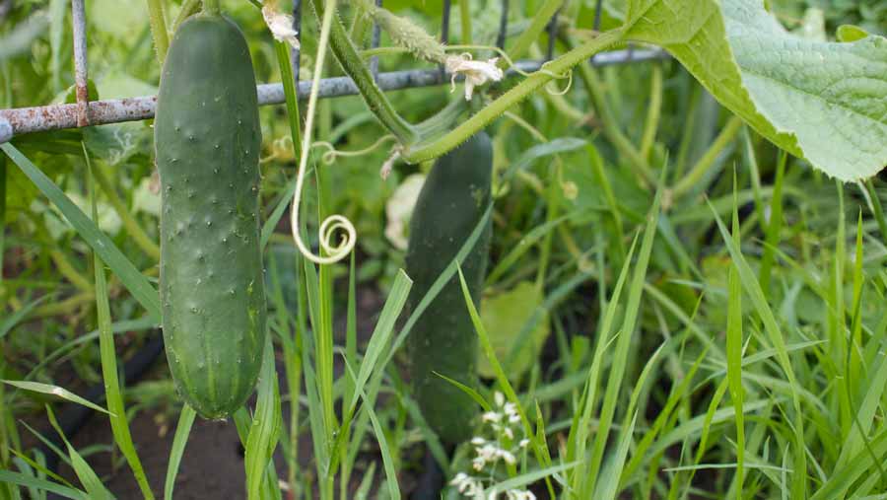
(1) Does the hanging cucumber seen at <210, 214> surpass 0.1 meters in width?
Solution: Nope
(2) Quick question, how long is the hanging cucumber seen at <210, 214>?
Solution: Estimated 0.194 meters.
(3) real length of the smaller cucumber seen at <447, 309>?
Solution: 0.181 meters, roughly.
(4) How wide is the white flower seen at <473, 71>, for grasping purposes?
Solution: Somewhere near 0.023 meters.
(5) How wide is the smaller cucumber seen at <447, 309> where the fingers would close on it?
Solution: It measures about 0.041 meters.
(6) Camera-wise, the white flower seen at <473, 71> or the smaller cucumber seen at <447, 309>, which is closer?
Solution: The white flower is closer.
